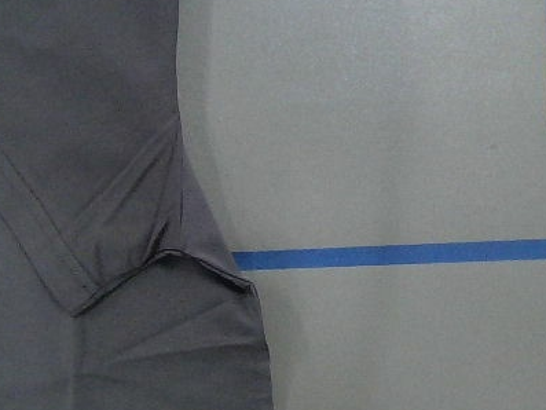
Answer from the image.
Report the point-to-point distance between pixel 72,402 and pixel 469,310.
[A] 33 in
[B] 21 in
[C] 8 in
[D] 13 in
C
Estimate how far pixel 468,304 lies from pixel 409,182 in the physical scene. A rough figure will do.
3 in
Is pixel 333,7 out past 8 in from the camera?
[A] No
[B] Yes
B
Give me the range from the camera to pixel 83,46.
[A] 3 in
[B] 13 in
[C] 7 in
B
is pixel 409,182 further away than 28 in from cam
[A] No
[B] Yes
A
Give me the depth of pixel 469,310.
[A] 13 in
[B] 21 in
A
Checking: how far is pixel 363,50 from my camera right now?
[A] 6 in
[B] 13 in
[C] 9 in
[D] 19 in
B
